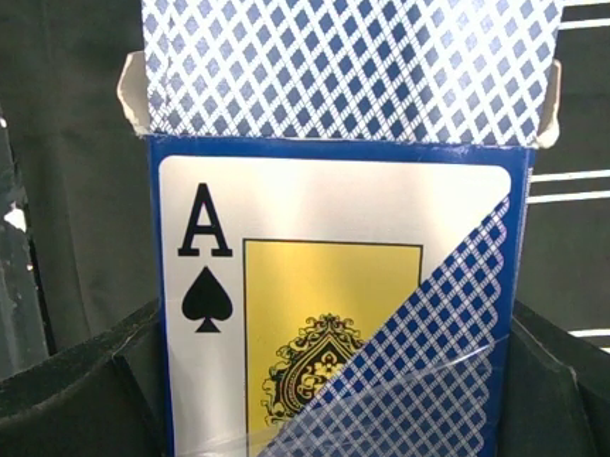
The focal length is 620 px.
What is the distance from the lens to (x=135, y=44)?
286 millimetres

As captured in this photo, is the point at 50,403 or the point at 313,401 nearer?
the point at 50,403

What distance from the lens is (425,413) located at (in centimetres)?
11.3

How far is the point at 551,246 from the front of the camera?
288mm

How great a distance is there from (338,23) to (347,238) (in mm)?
36

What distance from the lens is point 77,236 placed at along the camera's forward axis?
1.003ft

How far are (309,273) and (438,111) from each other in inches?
1.39

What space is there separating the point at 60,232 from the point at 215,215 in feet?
0.75

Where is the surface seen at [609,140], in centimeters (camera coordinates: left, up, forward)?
(-14.2, 4.1, 27.6)

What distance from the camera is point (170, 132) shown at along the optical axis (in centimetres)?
10.3

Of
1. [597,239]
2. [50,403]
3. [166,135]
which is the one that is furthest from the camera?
[597,239]

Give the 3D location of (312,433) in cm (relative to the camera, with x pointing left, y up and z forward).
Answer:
(-0.2, -3.9, 11.6)

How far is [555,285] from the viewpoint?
0.957 ft

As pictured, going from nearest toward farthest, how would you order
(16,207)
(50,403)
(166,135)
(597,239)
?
(50,403)
(166,135)
(597,239)
(16,207)

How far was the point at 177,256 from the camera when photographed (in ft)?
0.36

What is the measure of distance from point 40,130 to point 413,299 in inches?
9.73

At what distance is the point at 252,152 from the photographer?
0.10 metres

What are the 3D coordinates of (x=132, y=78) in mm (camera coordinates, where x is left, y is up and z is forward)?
(29, 25, 105)

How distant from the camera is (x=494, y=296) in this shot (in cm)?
10.6

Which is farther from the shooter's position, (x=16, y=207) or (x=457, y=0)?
(x=16, y=207)

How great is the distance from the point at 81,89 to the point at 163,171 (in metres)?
0.21

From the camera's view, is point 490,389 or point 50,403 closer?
point 50,403

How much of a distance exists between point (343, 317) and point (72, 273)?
0.24m
